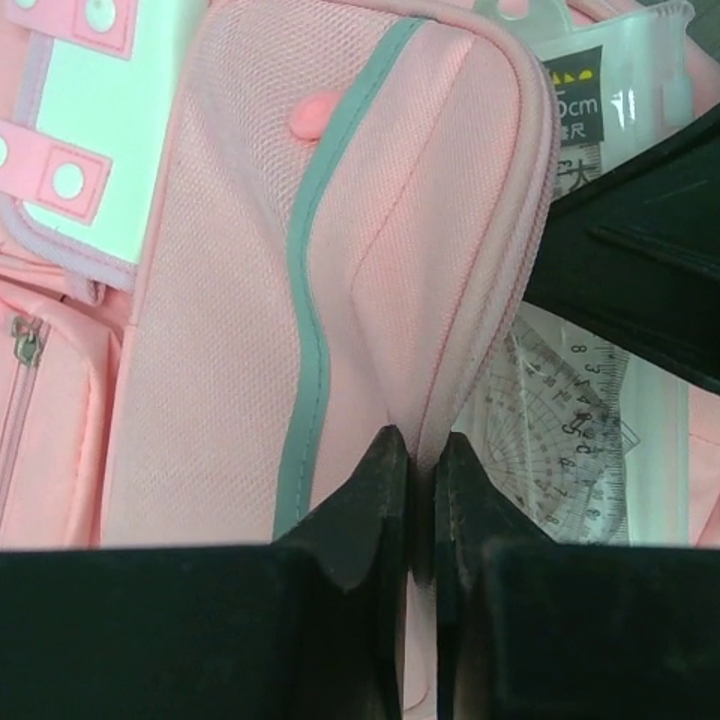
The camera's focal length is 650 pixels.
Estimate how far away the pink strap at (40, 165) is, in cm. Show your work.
Physical size ≈ 2.6 cm
Endpoints: (27, 201), (50, 139)
Size in pixels = √((50 − 27)² + (201 − 139)²) = 66 px
Distance = focal length × physical size / size in pixels = 650 × 2.6 / 66 = 25.6 cm
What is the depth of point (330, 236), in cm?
17.3
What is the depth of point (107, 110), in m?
0.245
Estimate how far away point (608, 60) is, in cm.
20.9
